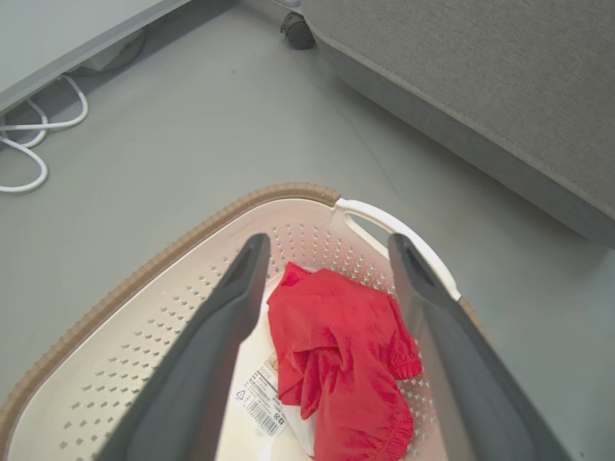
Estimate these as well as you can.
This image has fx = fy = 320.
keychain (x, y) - No keychain visible
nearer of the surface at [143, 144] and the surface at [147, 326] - The surface at [147, 326]
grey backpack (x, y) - Not in the image
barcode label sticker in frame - 1
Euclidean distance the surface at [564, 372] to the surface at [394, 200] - 282 mm
